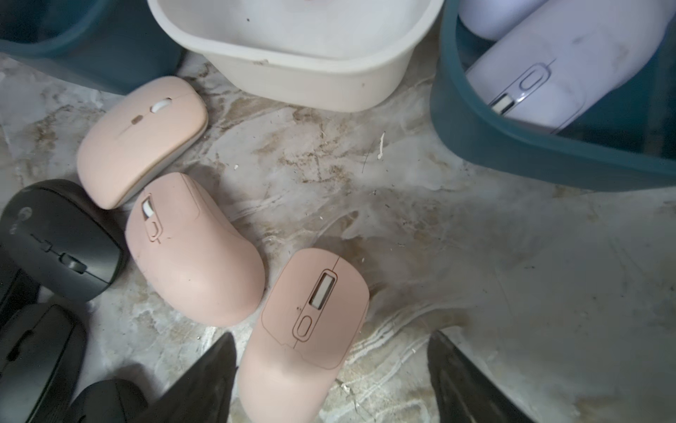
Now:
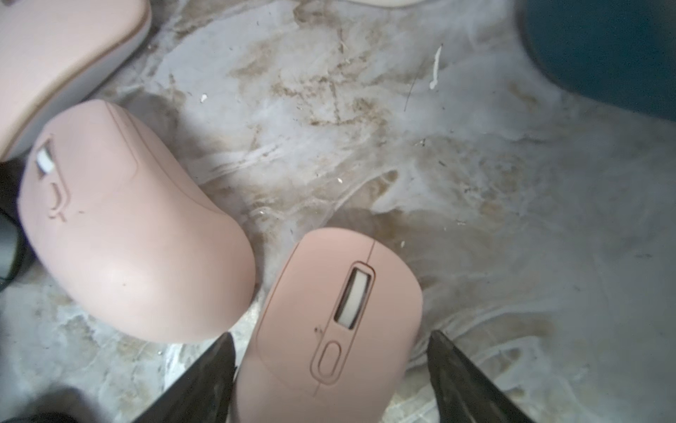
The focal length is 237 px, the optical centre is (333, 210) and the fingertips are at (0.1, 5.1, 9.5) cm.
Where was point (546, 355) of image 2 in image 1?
[467, 340]
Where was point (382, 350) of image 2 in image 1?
[339, 323]
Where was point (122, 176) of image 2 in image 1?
[190, 217]
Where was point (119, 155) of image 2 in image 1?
[189, 205]
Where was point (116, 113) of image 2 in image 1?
[186, 180]
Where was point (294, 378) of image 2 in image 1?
[282, 337]
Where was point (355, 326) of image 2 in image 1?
[321, 307]
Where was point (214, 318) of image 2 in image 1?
[238, 307]
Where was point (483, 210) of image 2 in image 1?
[416, 236]
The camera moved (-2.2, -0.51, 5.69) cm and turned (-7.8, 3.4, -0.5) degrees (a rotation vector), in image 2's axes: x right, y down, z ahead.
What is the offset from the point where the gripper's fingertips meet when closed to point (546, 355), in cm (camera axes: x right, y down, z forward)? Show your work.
In image 1: (467, 340)
Lens distortion: small
With the camera's turn undone = (467, 340) rotated by (7.8, -3.4, 0.5) degrees = (441, 299)
Disparity in x = 441 − 546 = -105 px
Pixels from centre = 441 − 333 = 108 px
Depth = (focal length × move right − pixels from centre × move ahead) ÷ disparity = (237 × (-2.2) − 108 × 5.69) ÷ (-105) = (-521.4 − 614.52) ÷ (-105) = -1135.92 ÷ (-105) = 10.8 cm
Right of the camera ≈ 9.8 cm
Down from the camera ≈ 6.1 cm
From the fingertips = (right, down, depth) − fingertips = (9.8, 6.1, 10.8) − (0.1, 5.1, 9.5) = (9.7, 1.0, 1.3) cm
Between the fingers? no
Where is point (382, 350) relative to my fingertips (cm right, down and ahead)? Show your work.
In image 1: (339, 323)
Lens distortion: small
With the camera's turn undone = (339, 323) rotated by (7.8, -3.4, 0.5) degrees = (324, 286)
Disparity in y = 286 − 350 = -64 px
Pixels from centre = 286 − 210 = 76 px
Depth = (focal length × move down − pixels from centre × move ahead) ÷ disparity = (237 × (-0.51) − 76 × 5.69) ÷ (-64) = (-120.87 − 432.44) ÷ (-64) = -553.31 ÷ (-64) = 8.6 cm
Right of the camera ≈ 1.8 cm
Down from the camera ≈ 4.8 cm
From the fingertips = (right, down, depth) − fingertips = (1.8, 4.8, 8.6) − (0.1, 5.1, 9.5) = (1.7, -0.3, -0.9) cm
Between the fingers? yes
